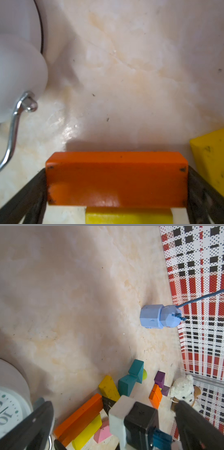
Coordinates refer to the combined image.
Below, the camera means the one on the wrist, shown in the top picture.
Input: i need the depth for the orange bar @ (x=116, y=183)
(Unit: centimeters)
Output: ~8.5 centimetres
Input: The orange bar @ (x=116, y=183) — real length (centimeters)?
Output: ~8.7 centimetres
